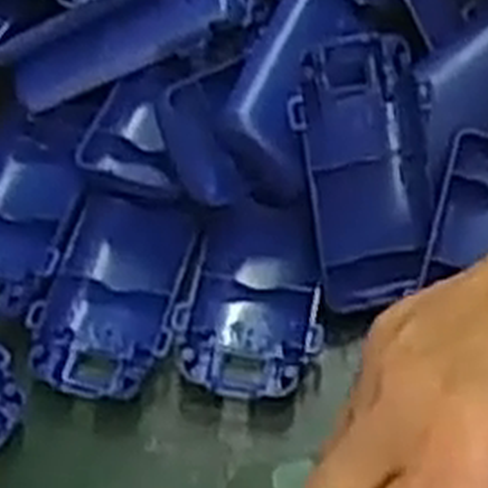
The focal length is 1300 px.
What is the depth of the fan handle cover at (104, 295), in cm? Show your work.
Edge pixels: (132, 199), (83, 398)
True size ~ 7.4 cm
Size in the image = sqrt((132 - 83)**2 + (398 - 199)**2) = 205 px
Depth = focal length * true size / size in the image = 1300 * 7.4 / 205 = 46.9 cm
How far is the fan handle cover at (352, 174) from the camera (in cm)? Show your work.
Edge pixels: (341, 36), (384, 306)
True size ~ 9.7 cm
Size in the image = sqrt((384 - 341)**2 + (306 - 36)**2) = 273 px
Depth = focal length * true size / size in the image = 1300 * 9.7 / 273 = 46.2 cm
